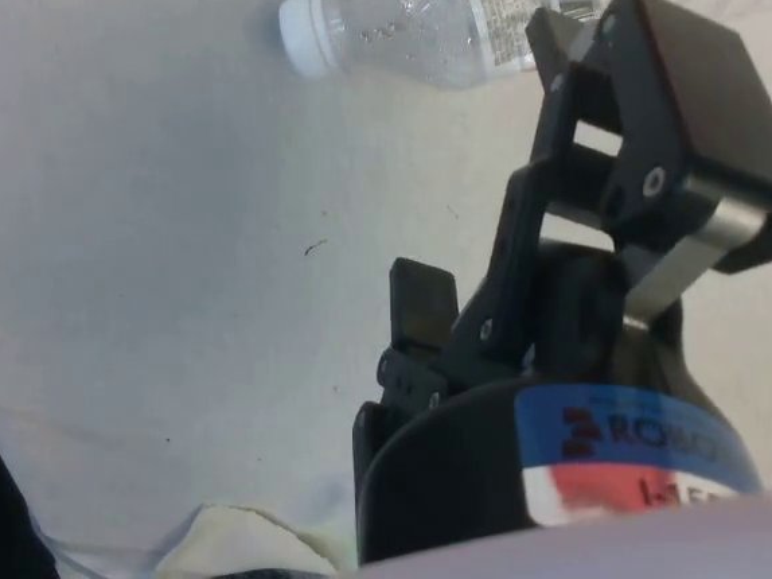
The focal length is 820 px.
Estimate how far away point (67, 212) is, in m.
0.43
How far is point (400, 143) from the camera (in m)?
0.40
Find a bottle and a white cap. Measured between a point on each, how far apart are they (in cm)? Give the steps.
Bottle: at (436, 7), depth ≈ 29.1 cm
White cap: at (308, 46), depth ≈ 31.6 cm
Offset across the image ≈ 4.8 cm
Depth offset = 31.6 − 29.1 = 2.5 cm
Straight-line distance = √(offset across the image² + depth offset²) = √(4.8² + 2.5²) = 5.4 cm
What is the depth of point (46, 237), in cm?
44.1
